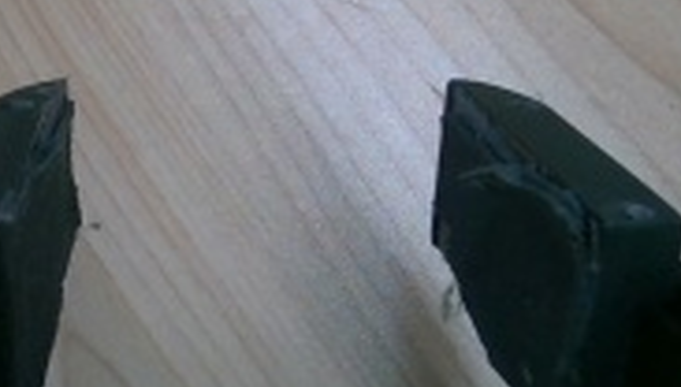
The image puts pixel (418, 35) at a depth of 157 millimeters.
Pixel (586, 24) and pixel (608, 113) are 18 millimeters apart.
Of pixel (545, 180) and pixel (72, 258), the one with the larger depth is pixel (72, 258).
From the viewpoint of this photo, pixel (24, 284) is 70 millimeters away.
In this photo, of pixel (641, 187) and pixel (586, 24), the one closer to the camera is pixel (641, 187).
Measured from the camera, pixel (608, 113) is 151 millimeters away.
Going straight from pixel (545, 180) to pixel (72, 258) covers 95 millimeters.
